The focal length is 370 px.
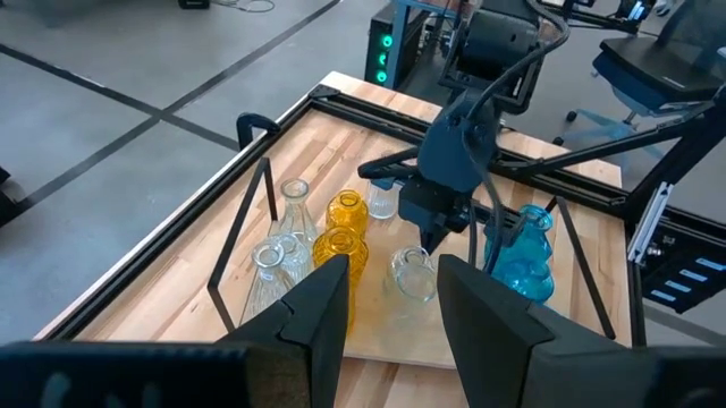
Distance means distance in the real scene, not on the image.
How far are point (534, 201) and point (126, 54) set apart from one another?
288.4 cm

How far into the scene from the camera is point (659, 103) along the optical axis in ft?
6.551

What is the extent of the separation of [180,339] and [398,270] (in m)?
0.314

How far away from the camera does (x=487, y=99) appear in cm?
29.8

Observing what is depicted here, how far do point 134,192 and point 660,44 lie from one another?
3.137 meters

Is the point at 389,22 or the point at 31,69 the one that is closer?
the point at 389,22

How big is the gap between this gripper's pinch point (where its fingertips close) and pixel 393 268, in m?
0.381

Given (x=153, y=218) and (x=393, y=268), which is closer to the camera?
(x=393, y=268)

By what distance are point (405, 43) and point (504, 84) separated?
6.100 ft

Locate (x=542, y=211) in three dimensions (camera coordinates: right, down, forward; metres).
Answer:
(0.240, 0.006, 0.496)

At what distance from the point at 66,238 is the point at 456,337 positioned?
1.952 meters

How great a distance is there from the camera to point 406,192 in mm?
376

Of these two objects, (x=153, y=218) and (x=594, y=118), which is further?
(x=594, y=118)

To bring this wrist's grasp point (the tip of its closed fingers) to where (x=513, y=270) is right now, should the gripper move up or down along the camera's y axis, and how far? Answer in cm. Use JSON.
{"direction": "down", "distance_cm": 6.4}

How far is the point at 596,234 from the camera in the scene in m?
0.721

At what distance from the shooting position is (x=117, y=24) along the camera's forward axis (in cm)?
280.1

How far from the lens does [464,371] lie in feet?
0.283

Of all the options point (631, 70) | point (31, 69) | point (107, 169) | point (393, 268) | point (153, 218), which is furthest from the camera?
point (31, 69)

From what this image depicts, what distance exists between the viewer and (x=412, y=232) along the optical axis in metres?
0.670

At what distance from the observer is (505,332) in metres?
0.067

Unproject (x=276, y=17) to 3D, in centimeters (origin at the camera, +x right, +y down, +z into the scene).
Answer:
(-78.8, -167.6, 322.8)

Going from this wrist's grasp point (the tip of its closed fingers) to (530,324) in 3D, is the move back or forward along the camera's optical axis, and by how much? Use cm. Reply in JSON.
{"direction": "back", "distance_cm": 4.4}

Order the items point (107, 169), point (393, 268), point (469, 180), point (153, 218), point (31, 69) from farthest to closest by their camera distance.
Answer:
1. point (31, 69)
2. point (107, 169)
3. point (153, 218)
4. point (393, 268)
5. point (469, 180)

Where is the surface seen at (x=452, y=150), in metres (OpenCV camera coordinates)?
(0.072, -0.047, 0.307)

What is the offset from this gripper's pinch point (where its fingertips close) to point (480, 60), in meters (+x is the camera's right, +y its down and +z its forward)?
(0.095, -0.152, 0.223)

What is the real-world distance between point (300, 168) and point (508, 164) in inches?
17.67

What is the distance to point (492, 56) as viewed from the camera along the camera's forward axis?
326 mm
